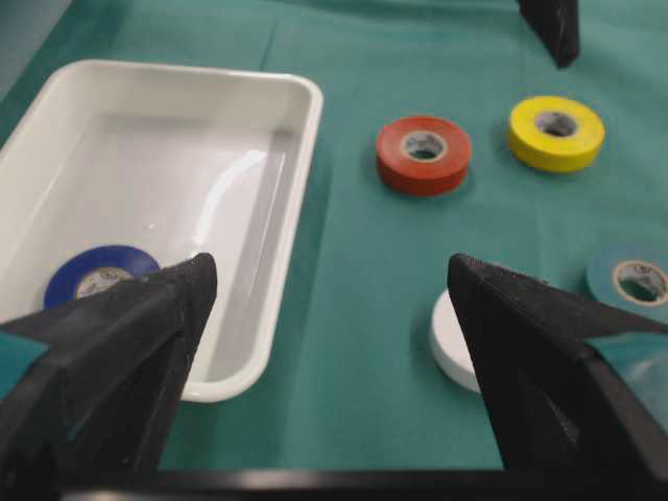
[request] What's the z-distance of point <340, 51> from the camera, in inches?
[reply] 25.2 inches.
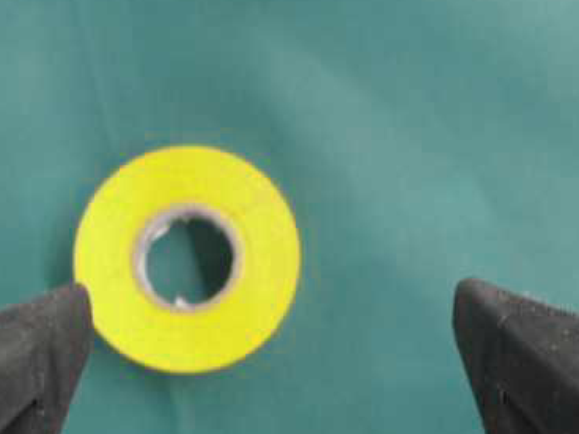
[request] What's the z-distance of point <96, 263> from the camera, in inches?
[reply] 12.9 inches.
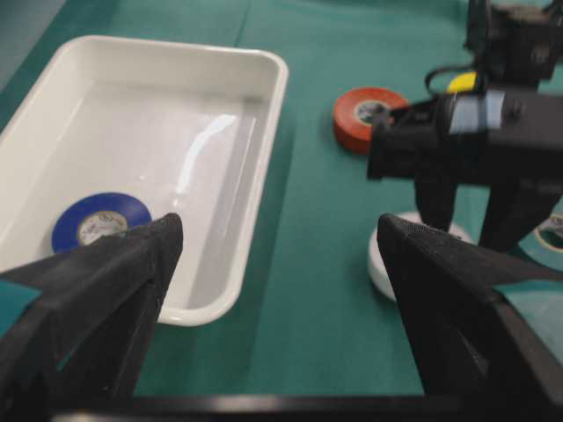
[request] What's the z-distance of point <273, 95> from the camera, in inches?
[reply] 19.7 inches.
